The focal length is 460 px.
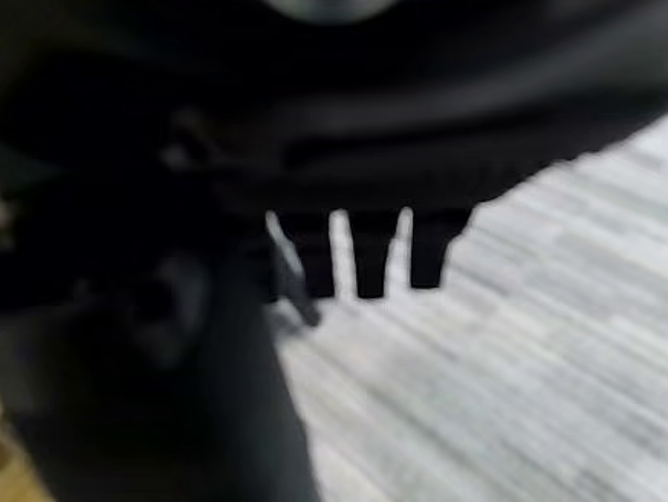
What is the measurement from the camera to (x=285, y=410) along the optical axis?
0.09m

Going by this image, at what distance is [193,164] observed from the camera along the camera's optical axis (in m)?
0.06

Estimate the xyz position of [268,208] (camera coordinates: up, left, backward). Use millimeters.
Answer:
(6, 10, -74)

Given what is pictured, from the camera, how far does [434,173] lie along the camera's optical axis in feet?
0.21

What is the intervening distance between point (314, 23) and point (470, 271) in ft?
2.07

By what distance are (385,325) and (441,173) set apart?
58.7 centimetres

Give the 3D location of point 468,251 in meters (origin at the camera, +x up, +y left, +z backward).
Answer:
(-0.001, -0.198, -0.666)

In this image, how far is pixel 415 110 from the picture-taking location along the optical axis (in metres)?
0.06

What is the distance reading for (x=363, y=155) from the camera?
0.202 feet

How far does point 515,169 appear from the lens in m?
0.06

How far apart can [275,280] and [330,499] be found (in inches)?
20.63

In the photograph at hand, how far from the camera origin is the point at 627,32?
0.05m

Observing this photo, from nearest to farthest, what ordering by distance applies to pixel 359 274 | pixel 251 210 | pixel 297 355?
1. pixel 251 210
2. pixel 359 274
3. pixel 297 355

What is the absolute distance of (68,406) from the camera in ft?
0.21

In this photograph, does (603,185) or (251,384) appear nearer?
(251,384)

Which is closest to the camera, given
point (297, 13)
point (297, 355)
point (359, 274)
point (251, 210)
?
point (297, 13)

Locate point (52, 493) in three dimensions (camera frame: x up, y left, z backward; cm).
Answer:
(-4.0, 4.6, -7.4)

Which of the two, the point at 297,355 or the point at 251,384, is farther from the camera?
the point at 297,355

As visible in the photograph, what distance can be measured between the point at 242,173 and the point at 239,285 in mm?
21

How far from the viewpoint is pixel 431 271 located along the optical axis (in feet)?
0.45

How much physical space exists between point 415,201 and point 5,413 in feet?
0.22

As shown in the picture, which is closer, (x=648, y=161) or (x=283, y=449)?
(x=283, y=449)

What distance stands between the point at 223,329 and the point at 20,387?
2.8cm
